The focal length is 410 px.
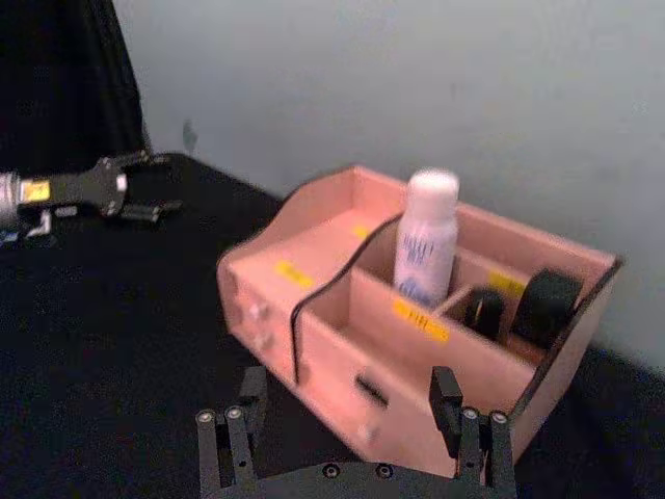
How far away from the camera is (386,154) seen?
1.718 feet

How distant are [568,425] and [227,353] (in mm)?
312

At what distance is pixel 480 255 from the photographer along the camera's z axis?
1.237 feet

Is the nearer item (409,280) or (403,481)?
(403,481)

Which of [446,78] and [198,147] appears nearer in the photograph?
[446,78]

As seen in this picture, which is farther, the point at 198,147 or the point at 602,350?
the point at 198,147

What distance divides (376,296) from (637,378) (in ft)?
0.860

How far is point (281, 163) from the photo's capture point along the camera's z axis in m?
0.689

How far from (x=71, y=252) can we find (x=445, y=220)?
0.525 metres

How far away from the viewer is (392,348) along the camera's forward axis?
1.128ft

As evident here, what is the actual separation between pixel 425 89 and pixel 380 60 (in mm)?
68

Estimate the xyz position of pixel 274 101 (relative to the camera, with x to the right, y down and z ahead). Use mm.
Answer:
(-86, -231, 635)

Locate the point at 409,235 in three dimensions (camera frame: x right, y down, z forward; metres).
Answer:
(0.058, -0.010, 0.300)

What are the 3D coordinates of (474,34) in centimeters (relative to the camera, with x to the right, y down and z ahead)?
(13.8, -20.6, 38.9)

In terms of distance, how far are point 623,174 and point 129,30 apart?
96.5 centimetres

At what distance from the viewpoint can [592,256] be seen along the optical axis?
0.305 m

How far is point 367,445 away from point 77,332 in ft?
1.080

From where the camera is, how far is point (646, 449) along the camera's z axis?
31.7cm

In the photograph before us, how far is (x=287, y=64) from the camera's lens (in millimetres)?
583

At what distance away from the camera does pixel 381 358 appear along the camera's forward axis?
1.127ft

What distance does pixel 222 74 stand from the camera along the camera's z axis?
70.3cm

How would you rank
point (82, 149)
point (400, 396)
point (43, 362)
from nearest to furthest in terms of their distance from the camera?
point (400, 396) → point (43, 362) → point (82, 149)

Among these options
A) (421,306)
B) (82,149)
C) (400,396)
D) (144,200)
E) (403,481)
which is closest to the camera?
(403,481)
